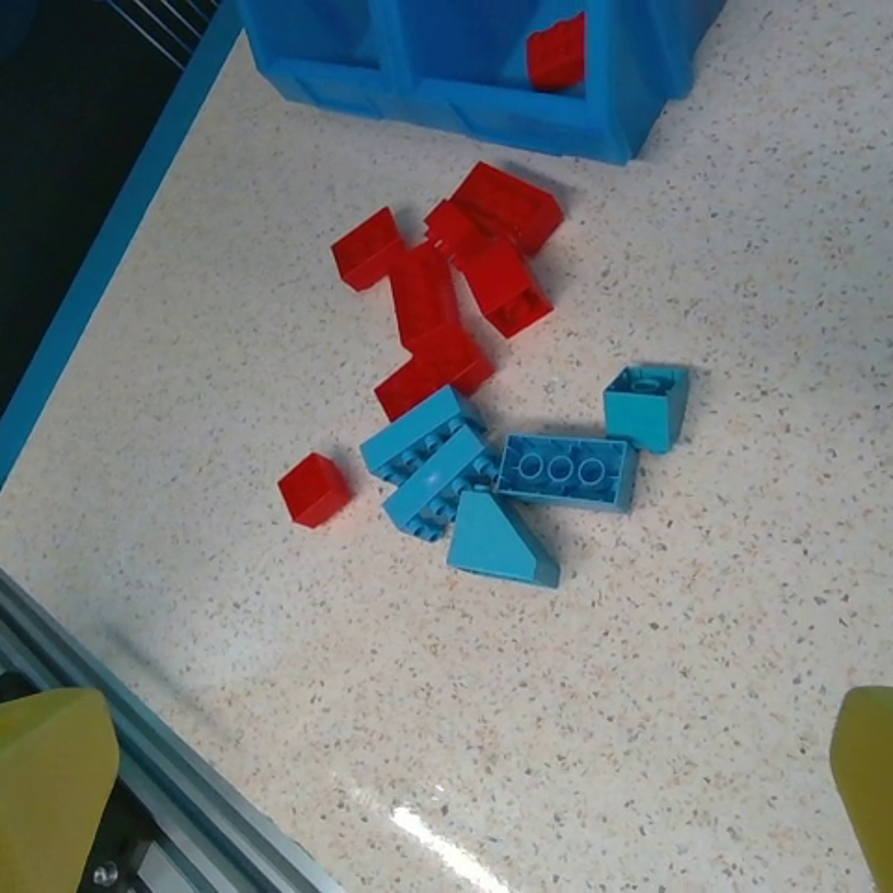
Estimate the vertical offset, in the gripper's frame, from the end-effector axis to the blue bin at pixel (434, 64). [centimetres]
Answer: 9.0 up
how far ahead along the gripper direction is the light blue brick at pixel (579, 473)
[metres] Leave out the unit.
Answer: 0.246
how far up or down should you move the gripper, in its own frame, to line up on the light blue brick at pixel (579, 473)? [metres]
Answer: 0.093 down
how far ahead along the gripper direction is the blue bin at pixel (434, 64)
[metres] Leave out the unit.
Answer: 0.435
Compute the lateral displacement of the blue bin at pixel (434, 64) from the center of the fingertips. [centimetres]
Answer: 1.9 to the left
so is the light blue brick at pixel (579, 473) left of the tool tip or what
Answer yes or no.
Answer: no
